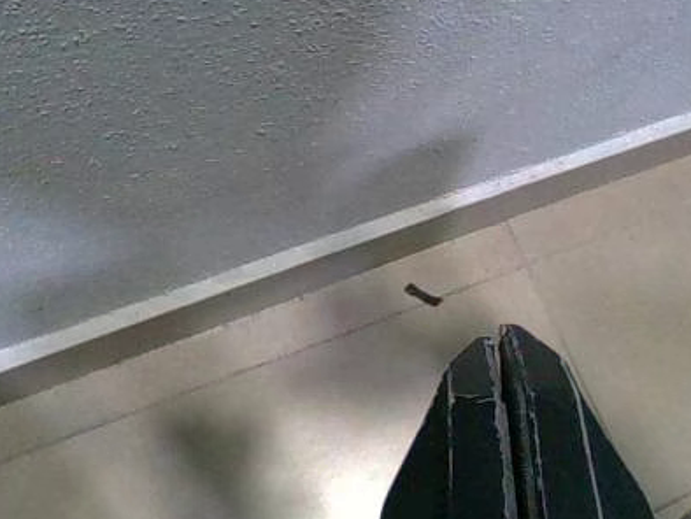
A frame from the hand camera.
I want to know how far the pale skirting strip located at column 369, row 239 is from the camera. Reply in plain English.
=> Maybe 65 centimetres.
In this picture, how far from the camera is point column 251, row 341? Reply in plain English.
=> Close to 72 centimetres.
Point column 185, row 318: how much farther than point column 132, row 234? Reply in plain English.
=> 18 centimetres more distance.
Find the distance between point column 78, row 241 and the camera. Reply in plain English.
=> About 45 centimetres.
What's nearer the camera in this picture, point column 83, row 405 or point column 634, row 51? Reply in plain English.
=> Looks like point column 634, row 51.
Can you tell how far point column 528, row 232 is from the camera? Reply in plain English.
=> 77 centimetres from the camera.
